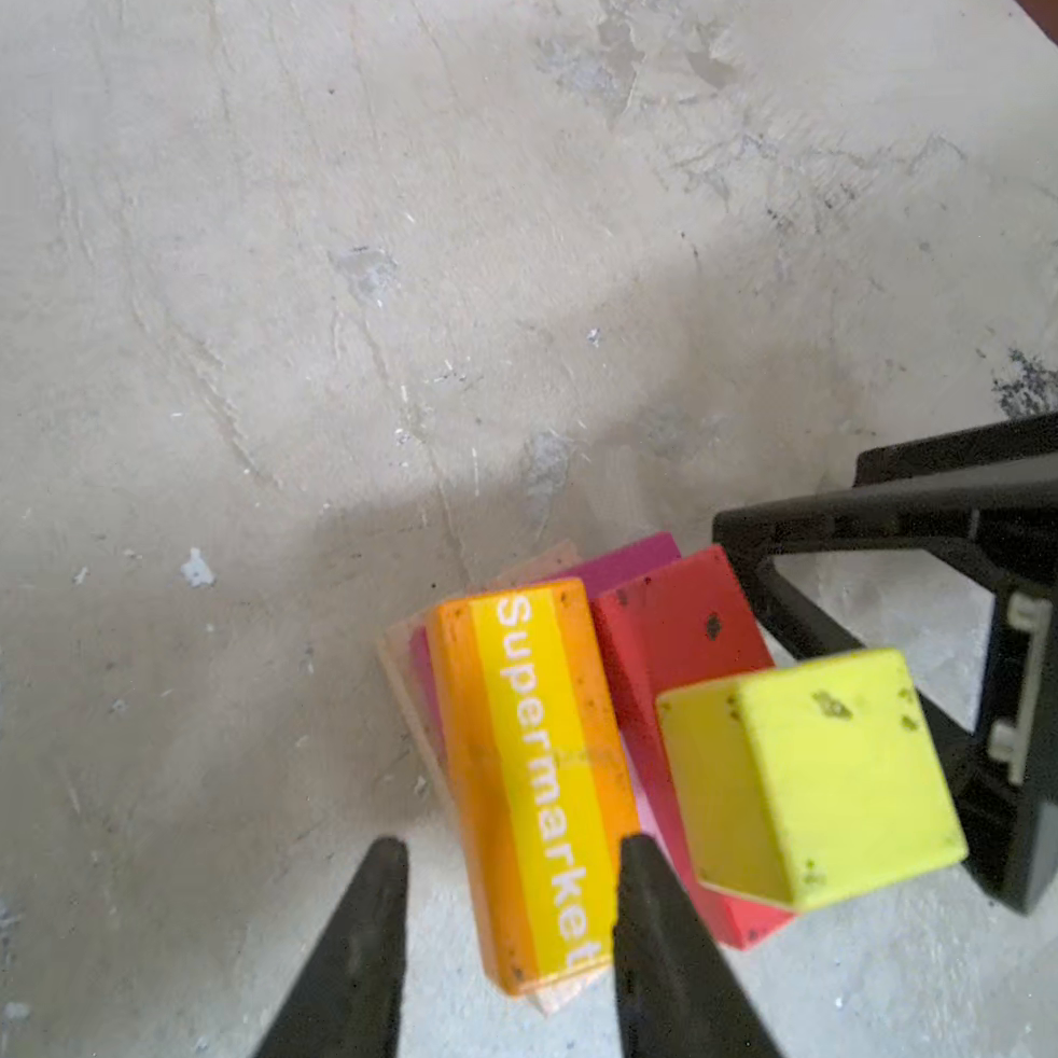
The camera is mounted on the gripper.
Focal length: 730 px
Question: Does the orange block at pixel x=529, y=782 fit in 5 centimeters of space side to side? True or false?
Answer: true

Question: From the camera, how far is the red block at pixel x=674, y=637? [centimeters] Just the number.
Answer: 13.7

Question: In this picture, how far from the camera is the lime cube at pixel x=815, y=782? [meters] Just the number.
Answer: 0.103

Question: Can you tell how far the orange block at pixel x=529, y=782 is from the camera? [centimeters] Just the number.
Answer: 12.1

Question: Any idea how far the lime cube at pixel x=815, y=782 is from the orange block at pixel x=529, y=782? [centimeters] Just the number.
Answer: 4.4

